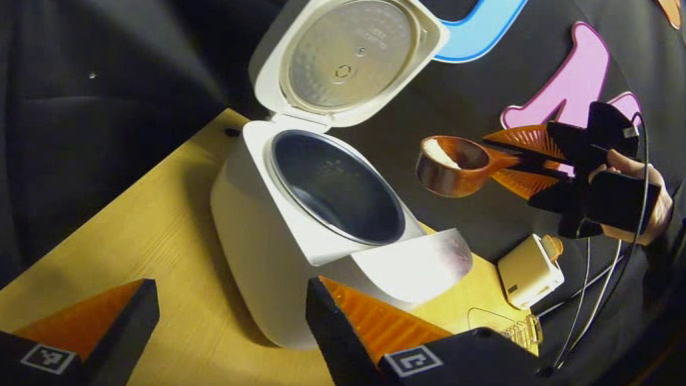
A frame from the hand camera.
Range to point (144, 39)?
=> 43.6 cm
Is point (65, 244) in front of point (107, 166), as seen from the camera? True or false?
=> True
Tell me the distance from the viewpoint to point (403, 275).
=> 24.8 cm
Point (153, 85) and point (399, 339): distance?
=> 65.2 cm
